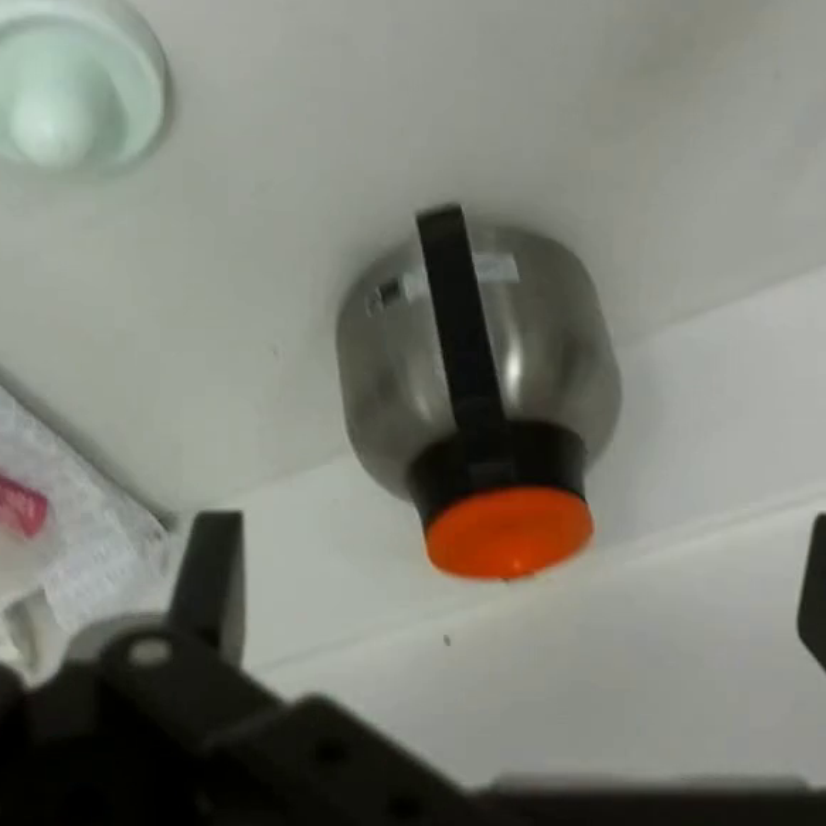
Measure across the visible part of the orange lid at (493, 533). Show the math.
True size ≈ 8.9 cm
Opposite edges: (427, 533), (591, 533)
Size in pixels = 591 - 427 = 164 px
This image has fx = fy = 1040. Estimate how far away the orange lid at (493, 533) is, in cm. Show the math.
Depth = focal length * true size / size in pixels = 1040 * 8.9 / 164 = 56.4 cm
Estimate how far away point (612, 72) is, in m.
0.538
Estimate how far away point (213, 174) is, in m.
0.575
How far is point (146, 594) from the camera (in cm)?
82.6
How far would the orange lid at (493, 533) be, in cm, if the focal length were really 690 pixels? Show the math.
Depth = focal length * true size / size in pixels = 690 * 8.9 / 164 = 37.4 cm
